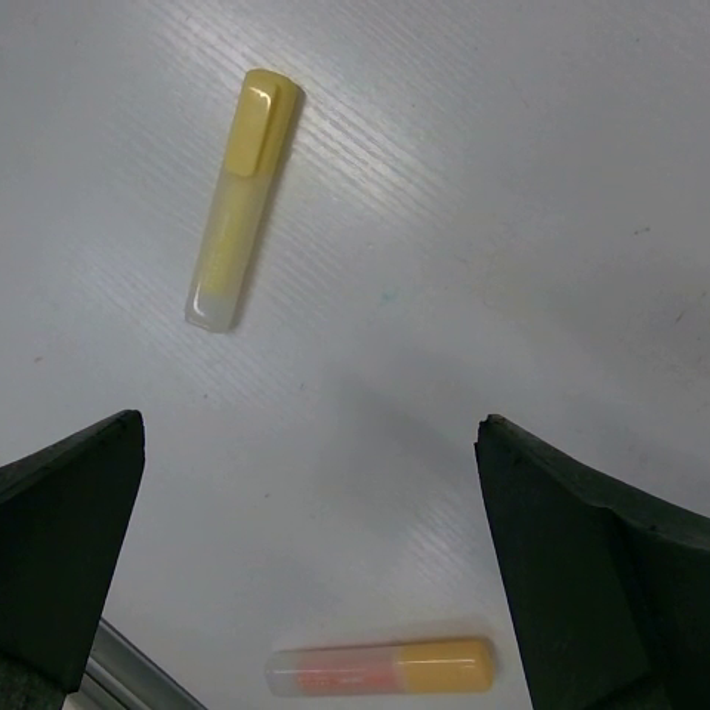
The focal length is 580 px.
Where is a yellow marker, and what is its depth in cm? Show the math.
Location: (237, 200)
Edge pixels: (206, 329), (274, 73)
Size in pixels = √((274 - 206)² + (329 - 73)²) = 265 px
Actual size ≈ 11.7 cm
Distance from the camera = focal length × actual size / size in pixels = 580 × 11.7 / 265 = 25.6 cm
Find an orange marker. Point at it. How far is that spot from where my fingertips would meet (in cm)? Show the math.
Where the fingertips would meet: at (308, 425), depth ≈ 14.9 cm
Orange marker: at (385, 667), depth ≈ 28.7 cm
Forward = object depth - fingertip depth = 28.7 - 14.9 = 13.8 cm
Right of the fingertips ≈ 3.3 cm
Down from the fingertips ≈ 13.9 cm
Total distance = √(forward² + right² + down²) = √(13.8² + 3.3² + 13.9²) = 19.9 cm
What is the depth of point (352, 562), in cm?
29.5
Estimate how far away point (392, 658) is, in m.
0.287
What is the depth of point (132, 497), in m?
0.142
